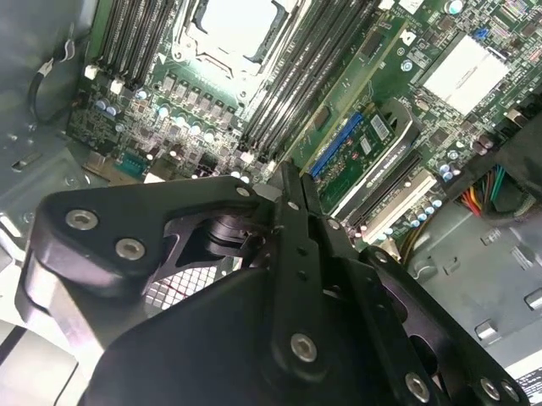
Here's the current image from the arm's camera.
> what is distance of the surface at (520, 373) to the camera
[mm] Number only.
204
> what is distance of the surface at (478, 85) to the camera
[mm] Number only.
238
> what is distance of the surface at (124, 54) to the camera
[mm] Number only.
252
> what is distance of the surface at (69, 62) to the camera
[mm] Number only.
244
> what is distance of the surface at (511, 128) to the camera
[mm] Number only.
259
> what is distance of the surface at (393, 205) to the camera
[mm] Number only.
304
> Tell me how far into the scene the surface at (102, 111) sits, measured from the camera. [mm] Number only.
281
